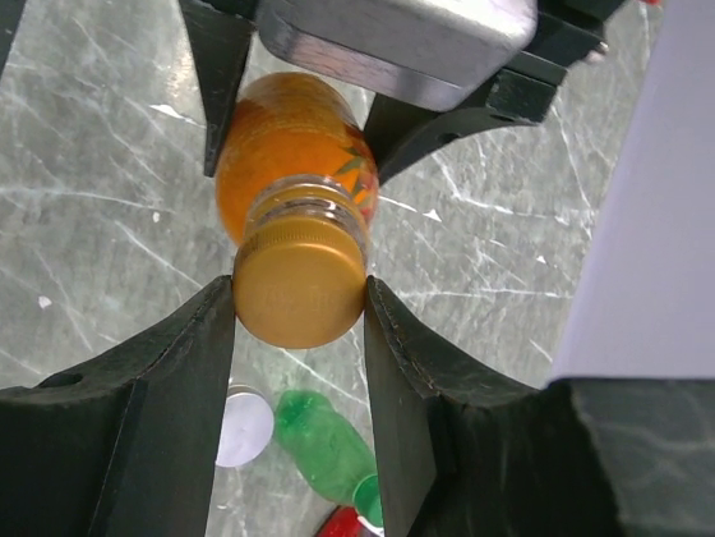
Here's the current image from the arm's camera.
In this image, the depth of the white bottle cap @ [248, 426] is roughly 338 millimeters.
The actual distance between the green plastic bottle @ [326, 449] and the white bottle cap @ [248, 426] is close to 105 millimeters.
